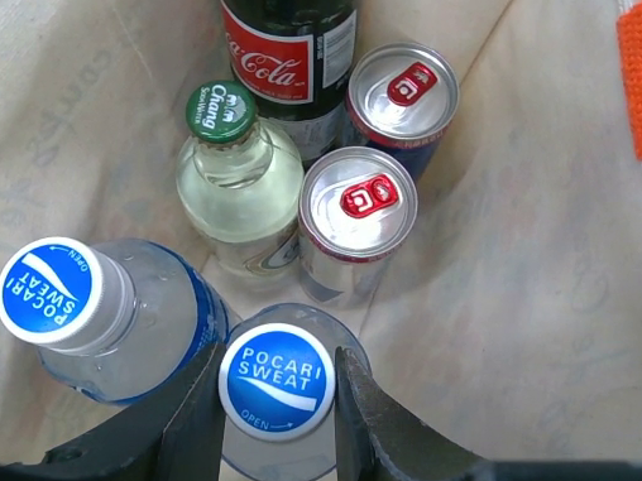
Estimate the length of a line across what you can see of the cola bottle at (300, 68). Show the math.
Physical size ≈ 5.4 cm
Edge pixels: (233, 68), (350, 68)
Size in the image = 350 − 233 = 117 px
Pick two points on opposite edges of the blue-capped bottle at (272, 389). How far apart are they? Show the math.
Physical size ≈ 2.8 cm
Edge pixels: (220, 371), (331, 410)
Size in the image = √((331 − 220)² + (410 − 371)²) = 118 px
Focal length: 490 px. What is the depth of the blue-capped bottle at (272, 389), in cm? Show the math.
Distance = focal length × physical size ÷ size in the image = 490 × 2.8 ÷ 118 = 11.6 cm
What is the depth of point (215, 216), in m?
0.230
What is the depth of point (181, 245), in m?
0.295
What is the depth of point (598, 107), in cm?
14.2
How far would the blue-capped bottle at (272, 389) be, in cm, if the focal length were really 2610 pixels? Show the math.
Distance = focal length × physical size ÷ size in the image = 2610 × 2.8 ÷ 118 = 61.9 cm
